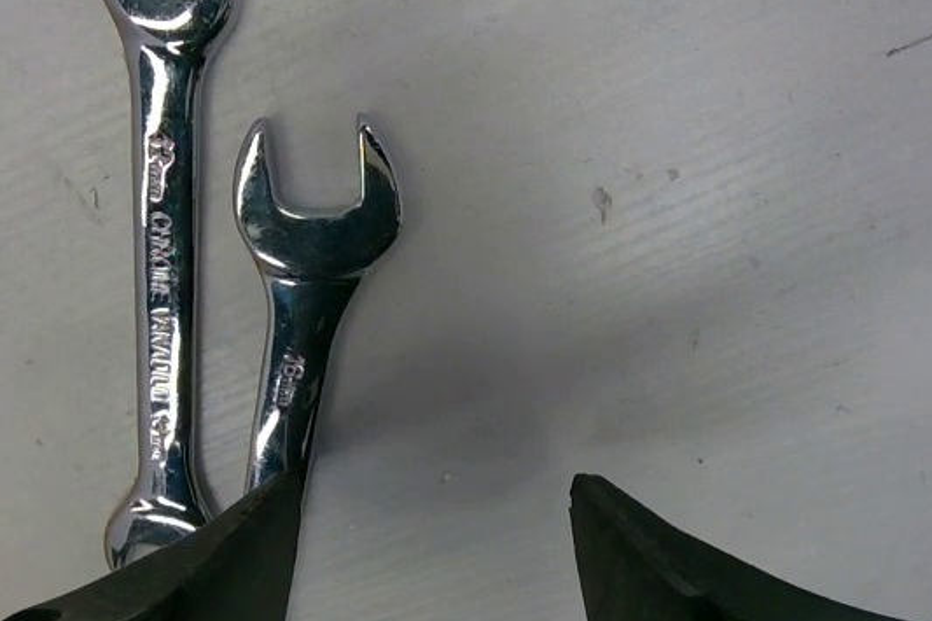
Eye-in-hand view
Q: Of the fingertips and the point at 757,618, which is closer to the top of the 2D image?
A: The fingertips.
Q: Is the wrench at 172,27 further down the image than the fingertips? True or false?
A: False.
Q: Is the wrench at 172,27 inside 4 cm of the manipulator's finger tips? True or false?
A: False.
